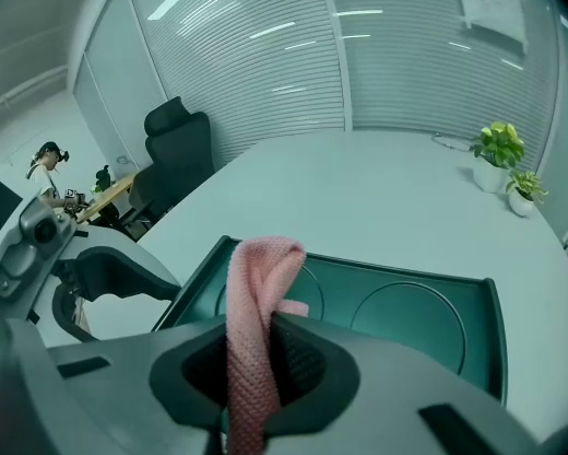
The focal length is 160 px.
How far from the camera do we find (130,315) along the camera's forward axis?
0.17m

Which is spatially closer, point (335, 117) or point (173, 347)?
point (173, 347)

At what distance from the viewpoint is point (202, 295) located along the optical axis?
0.12 metres

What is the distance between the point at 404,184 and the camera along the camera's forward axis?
0.978ft

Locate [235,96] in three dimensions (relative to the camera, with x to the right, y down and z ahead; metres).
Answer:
(-0.228, -0.662, 0.679)

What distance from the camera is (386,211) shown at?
0.820ft

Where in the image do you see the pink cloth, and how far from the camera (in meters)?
(262, 269), 0.098 meters

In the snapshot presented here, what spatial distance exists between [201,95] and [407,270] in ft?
3.65

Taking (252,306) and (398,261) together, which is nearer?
(252,306)

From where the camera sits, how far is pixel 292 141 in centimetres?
64.9

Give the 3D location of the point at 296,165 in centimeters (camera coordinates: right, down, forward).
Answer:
(3.7, -17.0, 44.1)

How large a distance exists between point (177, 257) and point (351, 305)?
0.28 metres

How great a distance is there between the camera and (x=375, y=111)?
568mm

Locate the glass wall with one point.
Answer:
(350, 30)

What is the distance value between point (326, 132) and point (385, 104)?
27.7 centimetres

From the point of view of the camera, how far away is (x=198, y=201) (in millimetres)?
395

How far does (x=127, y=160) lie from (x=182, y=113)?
1.41 meters

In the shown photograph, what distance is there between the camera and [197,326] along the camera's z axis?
6.8cm

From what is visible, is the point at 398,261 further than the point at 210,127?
No
